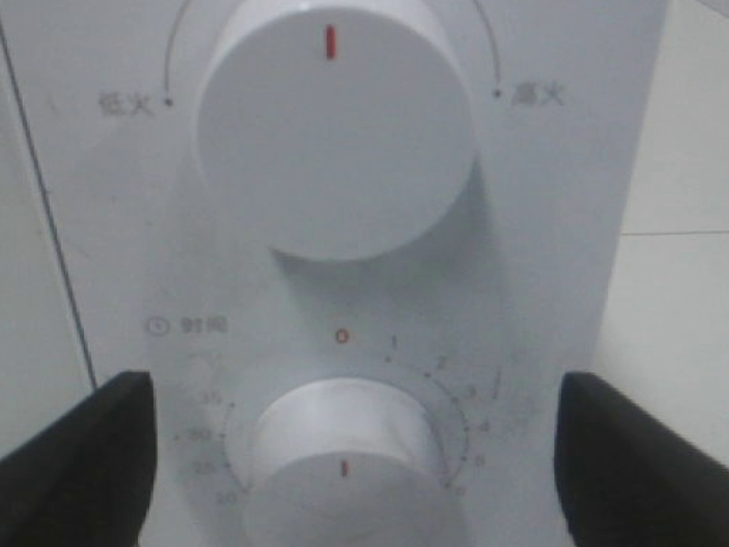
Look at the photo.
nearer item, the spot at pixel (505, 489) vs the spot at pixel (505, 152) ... the spot at pixel (505, 152)
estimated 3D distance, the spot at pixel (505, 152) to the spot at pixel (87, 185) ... 66 mm
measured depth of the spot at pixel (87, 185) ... 111 mm
